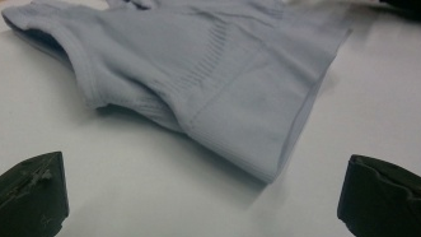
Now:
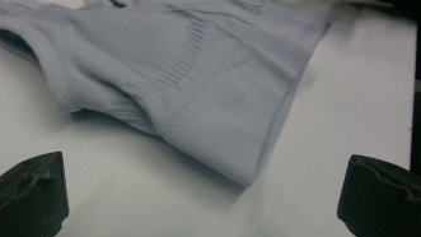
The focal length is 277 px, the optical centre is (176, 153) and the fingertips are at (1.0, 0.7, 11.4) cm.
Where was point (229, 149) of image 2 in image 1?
[251, 146]
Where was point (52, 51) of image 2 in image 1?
[81, 49]
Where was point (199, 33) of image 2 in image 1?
[222, 35]
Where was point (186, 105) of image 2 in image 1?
[209, 102]
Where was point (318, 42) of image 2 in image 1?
[340, 47]
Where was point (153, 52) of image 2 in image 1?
[177, 52]
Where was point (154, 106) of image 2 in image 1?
[179, 103]
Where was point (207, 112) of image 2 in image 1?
[230, 110]
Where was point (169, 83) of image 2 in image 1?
[193, 81]
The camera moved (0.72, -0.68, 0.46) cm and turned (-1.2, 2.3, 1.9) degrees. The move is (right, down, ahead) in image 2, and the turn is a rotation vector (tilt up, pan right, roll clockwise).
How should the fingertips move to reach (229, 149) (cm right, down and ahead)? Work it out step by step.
Match in image 1: (251, 146)
Lens distortion: small
With the camera's turn undone = (251, 146) rotated by (1.2, -2.3, -1.9) degrees = (239, 138)
Shift in y = 138 - 149 = -11 px
Pixels from centre = 138 - 153 = -15 px
Depth = (focal length * move down - pixels from centre * move ahead) / shift = (277 * (-0.68) - (-15) * 0.46) / (-11) = (-188.36 - (-6.9)) / (-11) = -181.46 / (-11) = 16.5 cm
Right of the camera = (x - centre x) * depth / focal length = (229 - 176) * 16.5 / 277 = 3.2 cm
Down from the camera = (y - centre y) * depth / focal length = (149 - 153) * 16.5 / 277 = -0.2 cm
Offset = (right, down, depth) - fingertips = (3.2, -0.2, 16.5) - (1.0, 0.7, 11.4) = (2.2, -0.9, 5.1) cm
Would the fingertips close on that exact spot? no
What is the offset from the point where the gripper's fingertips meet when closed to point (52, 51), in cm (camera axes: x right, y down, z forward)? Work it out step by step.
Match in image 1: (81, 49)
Lens distortion: small
With the camera's turn undone = (81, 49) rotated by (1.2, -2.3, -1.9) degrees = (64, 44)
Shift in x = 64 - 52 = 12 px
Pixels from centre = 64 - 176 = -112 px
Depth = (focal length * move right - pixels from centre * move ahead) / shift = (277 * 0.72 - (-112) * 0.46) / 12 = (199.44 - (-51.52)) / 12 = 250.96 / 12 = 20.9 cm
Right of the camera = (x - centre x) * depth / focal length = (52 - 176) * 20.9 / 277 = -9.4 cm
Down from the camera = (y - centre y) * depth / focal length = (51 - 153) * 20.9 / 277 = -7.7 cm
Offset = (right, down, depth) - fingertips = (-9.4, -7.7, 20.9) - (1.0, 0.7, 11.4) = (-10.4, -8.4, 9.5) cm
Would the fingertips close on that exact spot? no
